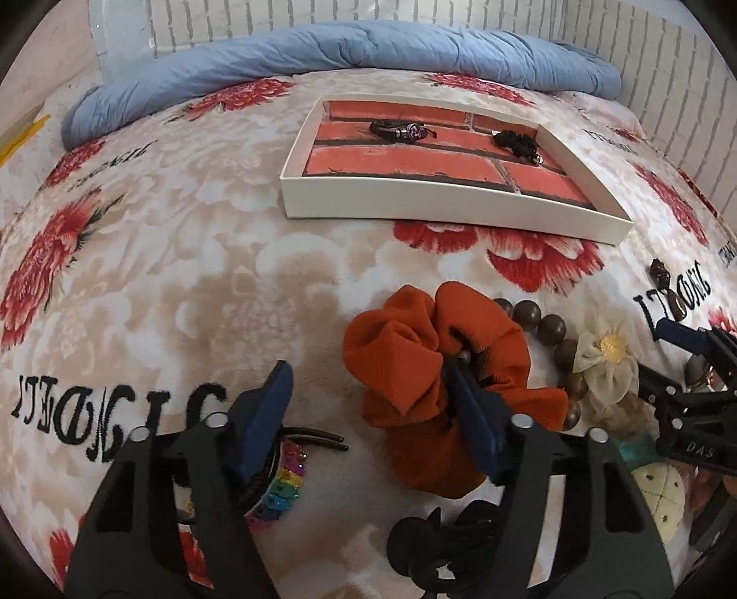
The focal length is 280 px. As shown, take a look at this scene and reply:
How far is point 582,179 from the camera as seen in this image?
0.852ft

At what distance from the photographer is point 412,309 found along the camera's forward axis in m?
0.11

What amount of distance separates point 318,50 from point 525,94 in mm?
595

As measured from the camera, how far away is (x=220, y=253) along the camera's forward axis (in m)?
0.18

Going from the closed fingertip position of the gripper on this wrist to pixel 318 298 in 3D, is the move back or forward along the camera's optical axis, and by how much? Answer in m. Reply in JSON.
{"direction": "forward", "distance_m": 0.035}

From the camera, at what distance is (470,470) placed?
0.277 ft

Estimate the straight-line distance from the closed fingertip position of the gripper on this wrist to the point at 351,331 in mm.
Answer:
28

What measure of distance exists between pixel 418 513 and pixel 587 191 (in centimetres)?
36.8

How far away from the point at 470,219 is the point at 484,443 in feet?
0.56

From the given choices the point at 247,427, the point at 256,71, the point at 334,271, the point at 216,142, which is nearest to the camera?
the point at 247,427

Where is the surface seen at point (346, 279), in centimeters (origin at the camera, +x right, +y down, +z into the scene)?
(-1.4, -0.9, 17.4)

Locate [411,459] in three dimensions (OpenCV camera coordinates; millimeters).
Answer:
(17, 64, 96)

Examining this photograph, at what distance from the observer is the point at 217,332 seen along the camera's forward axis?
148mm

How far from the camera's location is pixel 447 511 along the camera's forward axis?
0.10 m

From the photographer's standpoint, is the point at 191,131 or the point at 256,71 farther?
the point at 256,71

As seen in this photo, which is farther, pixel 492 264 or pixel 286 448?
pixel 492 264

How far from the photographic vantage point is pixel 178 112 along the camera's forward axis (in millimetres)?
456

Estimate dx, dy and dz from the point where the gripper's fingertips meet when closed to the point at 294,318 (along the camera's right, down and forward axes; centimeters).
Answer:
(-4.2, -2.1, 2.7)

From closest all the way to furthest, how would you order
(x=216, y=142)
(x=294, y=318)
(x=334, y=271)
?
(x=294, y=318), (x=334, y=271), (x=216, y=142)

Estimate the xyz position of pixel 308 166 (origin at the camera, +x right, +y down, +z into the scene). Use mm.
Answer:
(-56, -119, 245)

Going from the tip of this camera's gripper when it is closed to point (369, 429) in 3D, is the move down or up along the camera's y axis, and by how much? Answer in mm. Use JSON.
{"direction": "down", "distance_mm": 28}

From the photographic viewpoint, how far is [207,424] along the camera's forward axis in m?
0.07

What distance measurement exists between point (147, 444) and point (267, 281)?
0.413ft

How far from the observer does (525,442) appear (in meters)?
0.06

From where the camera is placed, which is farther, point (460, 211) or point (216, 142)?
point (216, 142)

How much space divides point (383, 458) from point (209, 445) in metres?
0.08

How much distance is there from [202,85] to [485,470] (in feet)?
2.84
